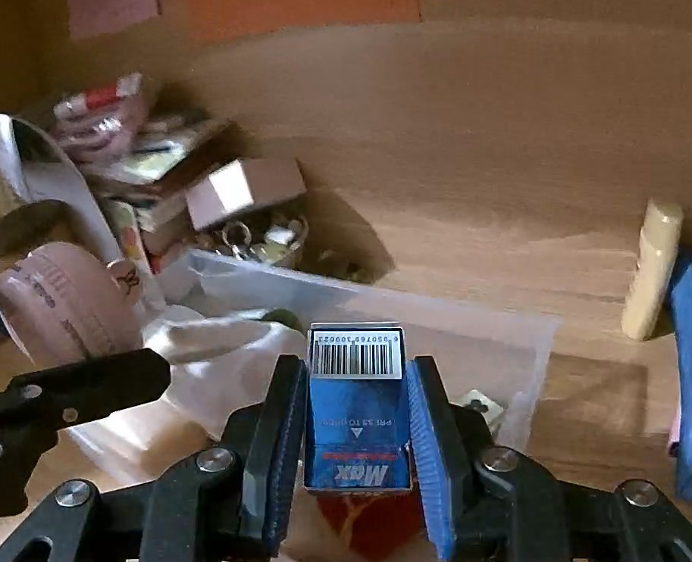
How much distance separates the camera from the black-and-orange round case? I can't spot any black-and-orange round case.
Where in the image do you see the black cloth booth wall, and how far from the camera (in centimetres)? I'd need a view that shows the black cloth booth wall, and this one doesn't.
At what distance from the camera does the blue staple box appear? 11.5 cm.
